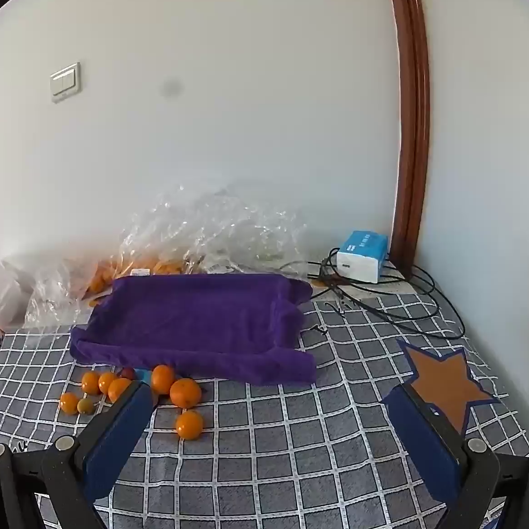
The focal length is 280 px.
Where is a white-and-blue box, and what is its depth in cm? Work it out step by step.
Location: (360, 258)
Opposite edges: (339, 249), (384, 260)
Size in pixels = √((384 − 339)² + (260 − 249)²) = 46 px
Physical size ≈ 9.4 cm
Distance = focal length × physical size ÷ size in pixels = 280 × 9.4 ÷ 46 = 57.2 cm
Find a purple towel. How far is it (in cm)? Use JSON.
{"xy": [216, 325], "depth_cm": 45.6}
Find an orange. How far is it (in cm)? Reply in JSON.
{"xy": [186, 393], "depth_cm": 32.5}
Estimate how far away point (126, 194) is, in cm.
55.8
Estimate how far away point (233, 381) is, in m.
0.37
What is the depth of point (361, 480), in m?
0.24
